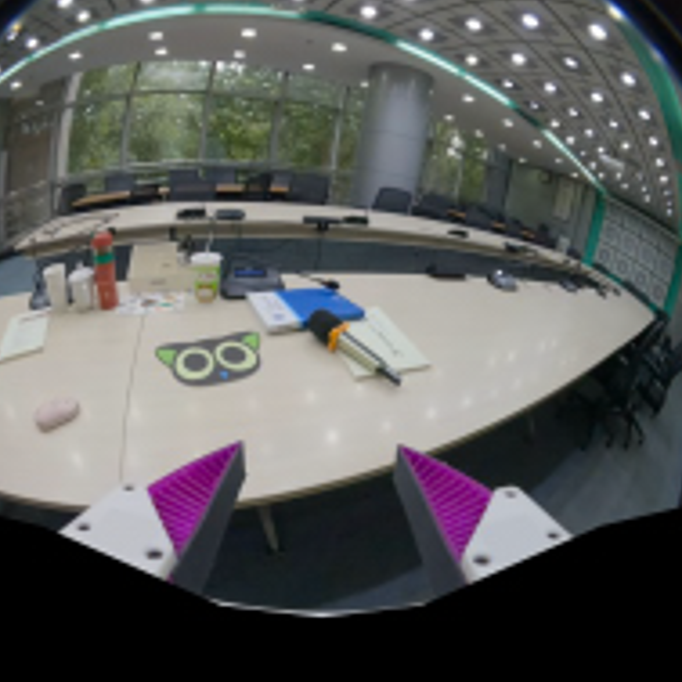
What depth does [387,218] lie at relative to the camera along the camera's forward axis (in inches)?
110.13

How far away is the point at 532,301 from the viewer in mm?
1501

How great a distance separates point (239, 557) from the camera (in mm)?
930

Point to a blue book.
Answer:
(322, 304)

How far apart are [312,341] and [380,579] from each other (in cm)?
96.1

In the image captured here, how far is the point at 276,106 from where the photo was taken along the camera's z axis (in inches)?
172.61

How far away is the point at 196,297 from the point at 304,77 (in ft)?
19.044

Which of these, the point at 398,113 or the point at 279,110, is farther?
the point at 279,110

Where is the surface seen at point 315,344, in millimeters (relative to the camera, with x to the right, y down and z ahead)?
(-61, 9, 766)

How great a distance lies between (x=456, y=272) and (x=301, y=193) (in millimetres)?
2450

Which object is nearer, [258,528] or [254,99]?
[258,528]

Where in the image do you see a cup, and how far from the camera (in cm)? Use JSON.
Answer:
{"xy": [207, 272], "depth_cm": 79.4}

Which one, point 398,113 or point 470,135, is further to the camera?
point 470,135

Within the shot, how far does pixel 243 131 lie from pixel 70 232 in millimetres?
4267

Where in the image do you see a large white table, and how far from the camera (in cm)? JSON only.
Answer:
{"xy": [460, 369], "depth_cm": 77.9}

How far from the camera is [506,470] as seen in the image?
143.4 cm

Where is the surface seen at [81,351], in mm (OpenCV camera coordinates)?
(-607, 32, 553)

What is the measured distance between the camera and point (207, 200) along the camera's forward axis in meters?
2.690

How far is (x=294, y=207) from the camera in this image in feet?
8.414

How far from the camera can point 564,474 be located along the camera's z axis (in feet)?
4.605
